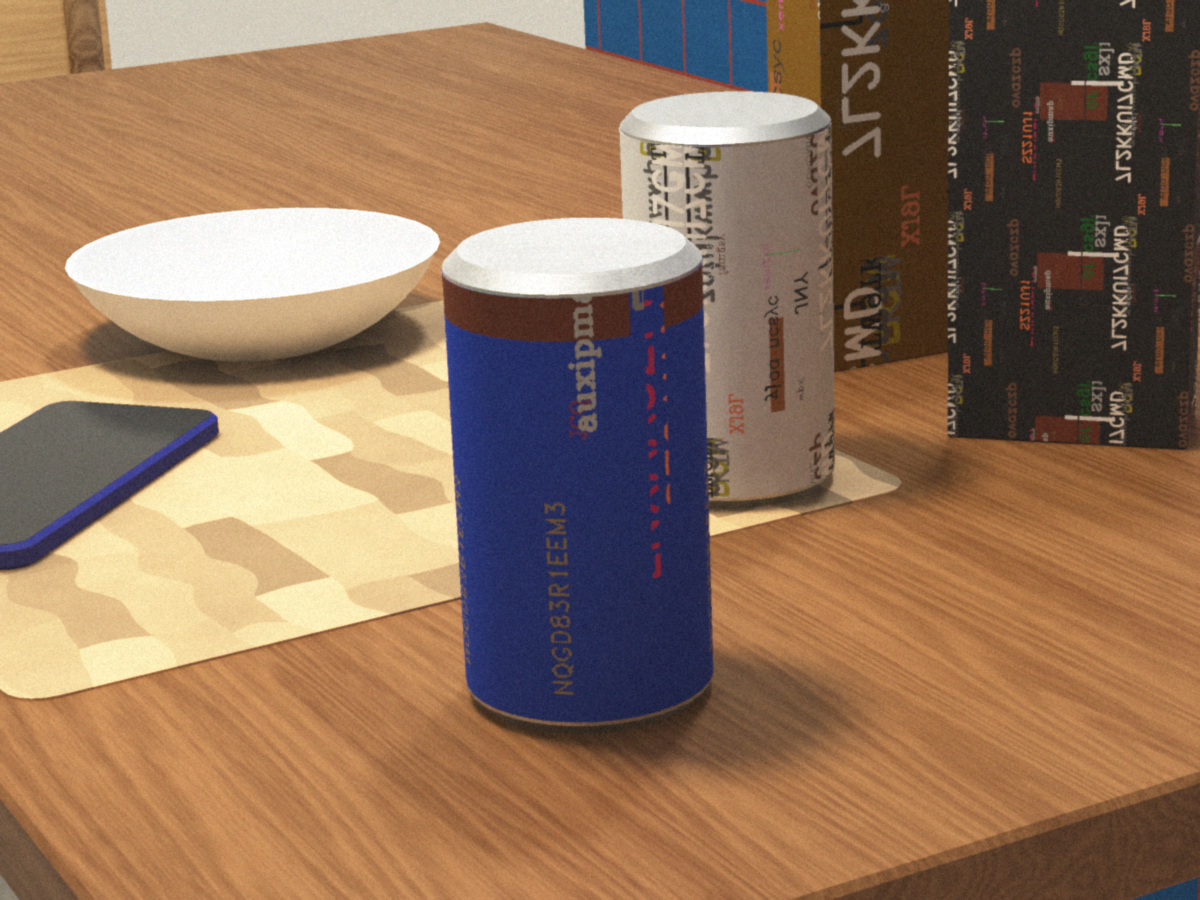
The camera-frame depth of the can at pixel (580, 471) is 64.4 cm.
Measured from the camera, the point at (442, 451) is 89.1 cm away.
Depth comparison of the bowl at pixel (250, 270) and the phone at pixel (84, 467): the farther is the bowl.
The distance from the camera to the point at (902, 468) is 85.8 cm.
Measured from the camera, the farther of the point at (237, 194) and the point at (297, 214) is the point at (237, 194).
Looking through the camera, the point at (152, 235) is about 107.2 cm away.
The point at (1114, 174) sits 84.2 cm from the camera.
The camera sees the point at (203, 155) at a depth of 138.0 cm.
